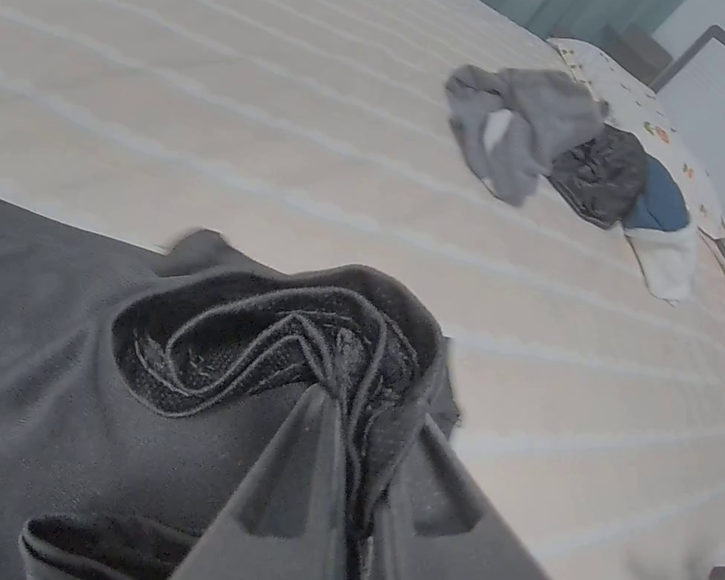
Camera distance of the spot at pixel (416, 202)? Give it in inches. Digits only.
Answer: 13.2
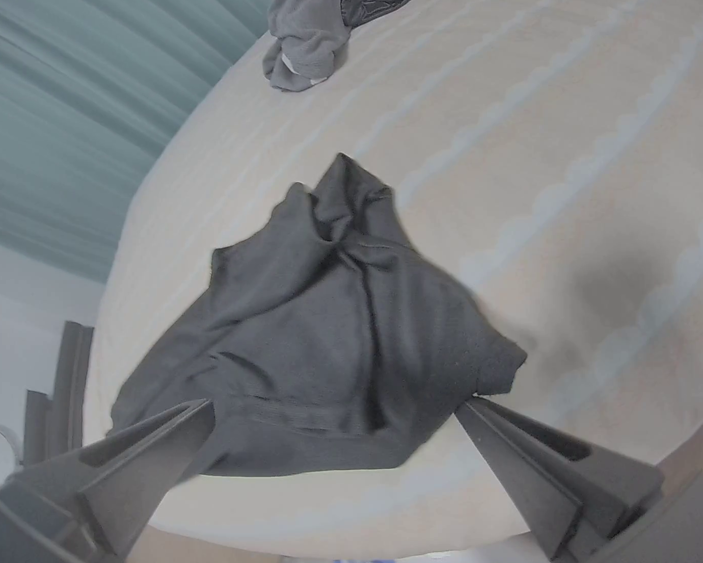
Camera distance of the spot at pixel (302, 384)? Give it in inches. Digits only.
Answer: 6.4
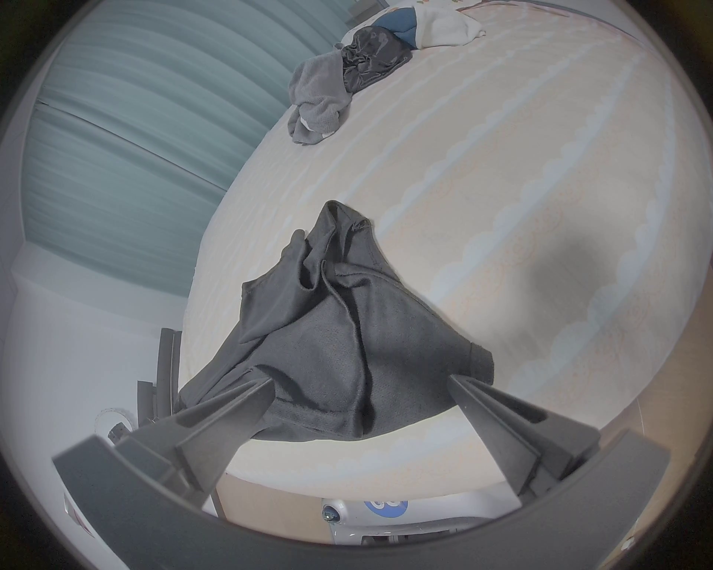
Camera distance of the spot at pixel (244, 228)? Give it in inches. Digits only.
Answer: 17.0
